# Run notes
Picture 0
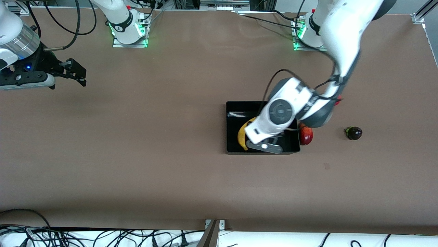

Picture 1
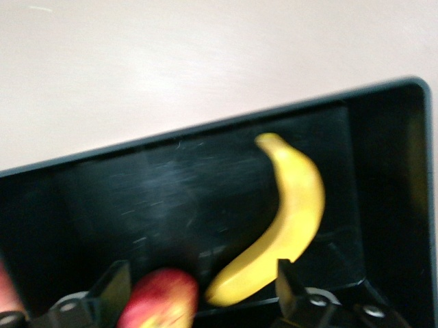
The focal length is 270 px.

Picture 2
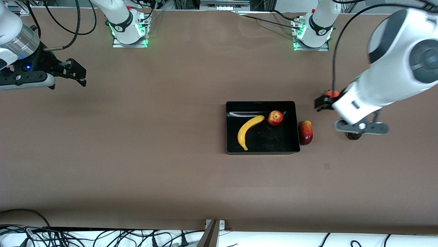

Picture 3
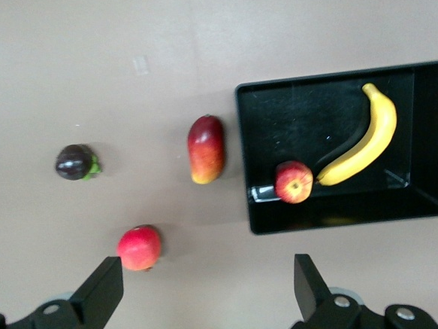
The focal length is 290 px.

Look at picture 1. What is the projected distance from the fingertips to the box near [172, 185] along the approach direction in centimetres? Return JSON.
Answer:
{"estimate_cm": 12.4}
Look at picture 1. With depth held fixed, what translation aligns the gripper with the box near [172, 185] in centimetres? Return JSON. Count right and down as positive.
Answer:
{"right_cm": -4.3, "down_cm": -3.2}
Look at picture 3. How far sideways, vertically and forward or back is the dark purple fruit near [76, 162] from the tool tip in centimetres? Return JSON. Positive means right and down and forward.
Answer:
{"right_cm": -24.9, "down_cm": -1.4, "forward_cm": 32.9}
